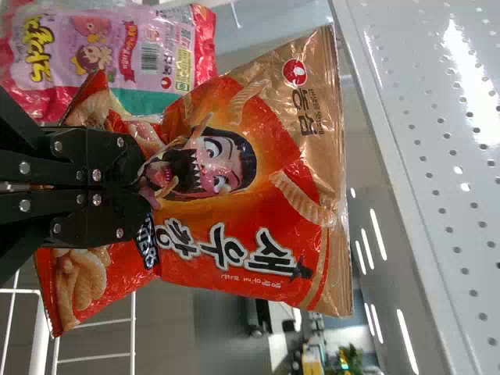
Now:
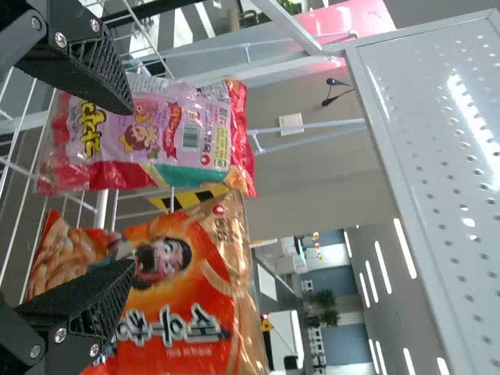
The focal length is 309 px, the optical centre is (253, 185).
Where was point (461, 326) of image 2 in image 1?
[432, 240]
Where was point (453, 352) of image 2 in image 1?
[422, 266]
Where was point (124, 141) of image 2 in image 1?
[76, 63]
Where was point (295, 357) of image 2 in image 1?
[293, 321]
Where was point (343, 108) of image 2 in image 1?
hidden
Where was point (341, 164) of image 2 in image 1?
hidden
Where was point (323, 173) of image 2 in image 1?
hidden
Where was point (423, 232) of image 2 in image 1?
[398, 150]
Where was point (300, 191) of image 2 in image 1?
hidden
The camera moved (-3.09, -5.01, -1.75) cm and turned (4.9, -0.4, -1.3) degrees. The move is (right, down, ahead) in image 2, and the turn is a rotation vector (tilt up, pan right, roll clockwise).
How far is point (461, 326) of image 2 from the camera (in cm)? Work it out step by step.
In image 1: (432, 240)
Lens distortion: small
Corrected for the turn = (432, 240) rotated by (-4.9, 0.4, 1.3) degrees = (437, 272)
Parallax in y = 272 - 326 = -54 px
Pixels from centre = 272 - 185 = 87 px
Depth = (focal length * move down - pixels from centre * move ahead) / parallax = (309 * (-5.01) - 87 * (-1.75)) / (-54) = (-1548.09 - (-152.25)) / (-54) = -1395.84 / (-54) = 25.8 cm
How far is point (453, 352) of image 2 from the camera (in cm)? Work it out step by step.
In image 1: (422, 266)
Lens distortion: small
Corrected for the turn = (422, 266) rotated by (-4.9, 0.4, 1.3) degrees = (427, 299)
Parallax in y = 299 - 352 = -53 px
Pixels from centre = 299 - 185 = 114 px
Depth = (focal length * move down - pixels from centre * move ahead) / parallax = (309 * (-5.01) - 114 * (-1.75)) / (-53) = (-1548.09 - (-199.5)) / (-53) = -1348.59 / (-53) = 25.4 cm
